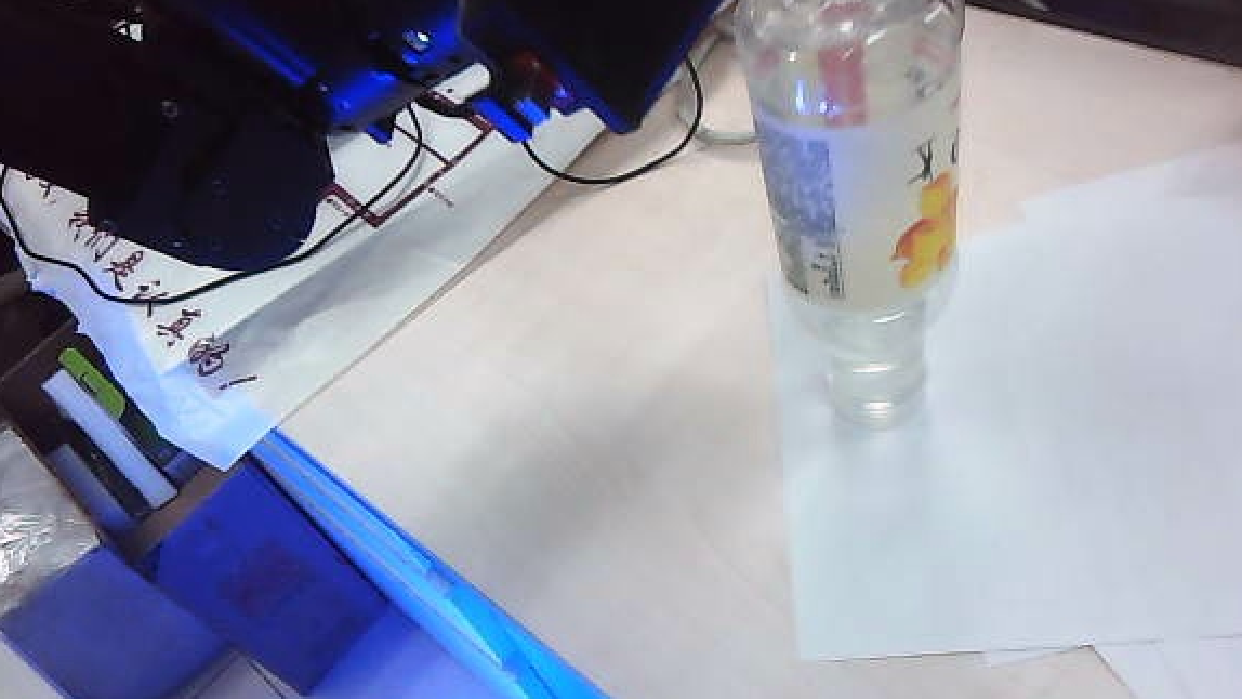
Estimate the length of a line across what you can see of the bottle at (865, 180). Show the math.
Physical span: about 6.2 cm
Edges: (764, 180), (957, 180)
Span in the image = 957 - 764 = 193 px
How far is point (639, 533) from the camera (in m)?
0.436
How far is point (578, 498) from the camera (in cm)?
45.5
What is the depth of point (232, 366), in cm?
55.8
